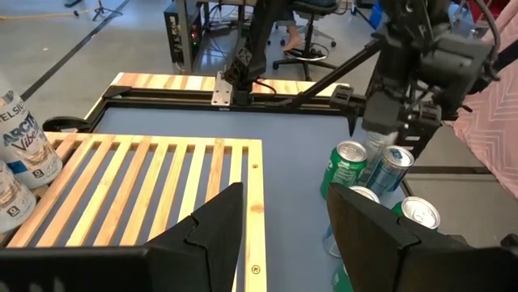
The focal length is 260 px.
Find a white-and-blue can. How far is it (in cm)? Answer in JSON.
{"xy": [396, 161], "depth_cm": 44.8}
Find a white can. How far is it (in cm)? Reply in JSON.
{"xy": [17, 197], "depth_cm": 26.7}
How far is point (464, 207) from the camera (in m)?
1.629
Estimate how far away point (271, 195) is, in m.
0.558
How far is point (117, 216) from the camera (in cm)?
30.1
